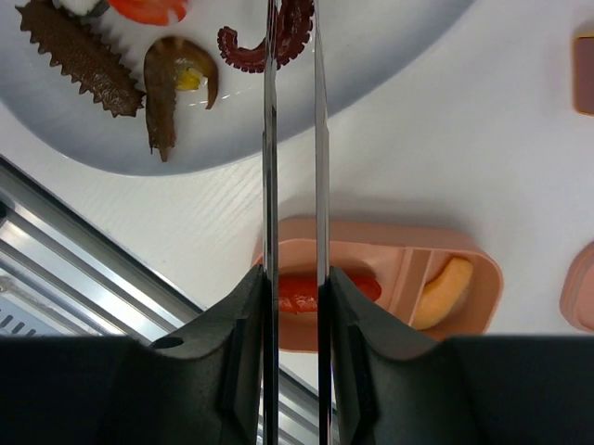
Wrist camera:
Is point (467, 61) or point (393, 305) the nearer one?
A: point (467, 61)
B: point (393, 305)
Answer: A: point (467, 61)
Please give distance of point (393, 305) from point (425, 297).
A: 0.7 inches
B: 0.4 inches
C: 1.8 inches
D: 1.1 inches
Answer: D: 1.1 inches
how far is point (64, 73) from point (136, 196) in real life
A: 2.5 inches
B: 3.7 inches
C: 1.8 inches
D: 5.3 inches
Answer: B: 3.7 inches
